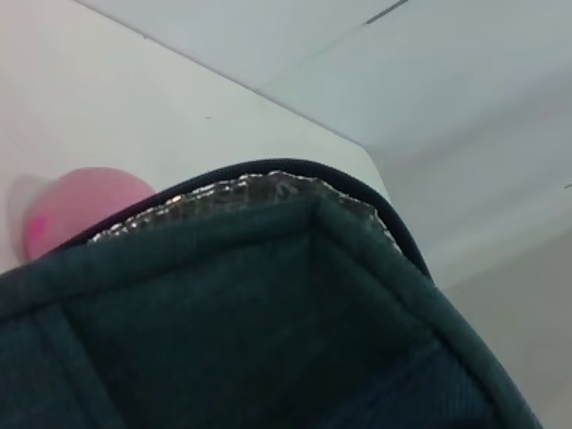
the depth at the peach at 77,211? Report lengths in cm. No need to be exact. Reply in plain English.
About 39 cm.

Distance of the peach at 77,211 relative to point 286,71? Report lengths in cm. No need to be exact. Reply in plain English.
They're about 34 cm apart.

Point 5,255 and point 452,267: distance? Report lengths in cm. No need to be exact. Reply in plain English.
127 cm

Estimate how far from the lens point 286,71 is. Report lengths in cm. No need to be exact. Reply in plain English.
Somewhere near 70 cm.

